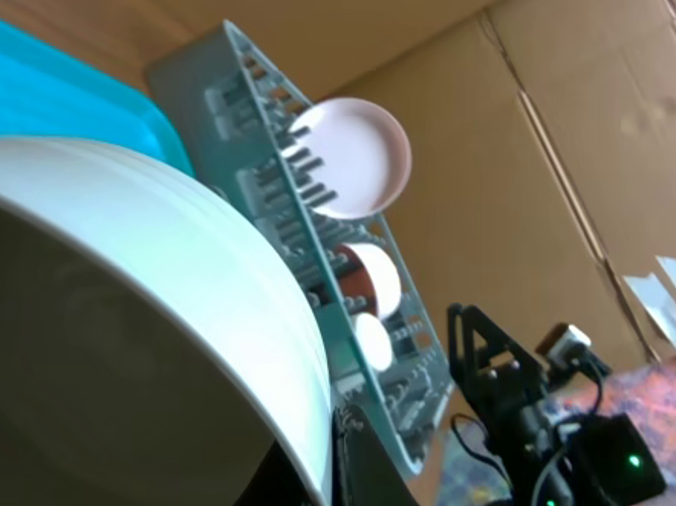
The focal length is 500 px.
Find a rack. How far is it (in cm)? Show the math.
Pixel: (230, 101)
Endpoints: (193, 43), (435, 429)
Apparent span = sqrt((435 - 193)**2 + (429 - 43)**2) = 456 px
Real span ~ 49.9 cm
Depth = focal length * real span / apparent span = 500 * 49.9 / 456 = 54.7 cm
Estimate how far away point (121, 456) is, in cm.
12.9
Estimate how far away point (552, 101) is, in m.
1.008
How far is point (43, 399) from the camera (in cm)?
12.5
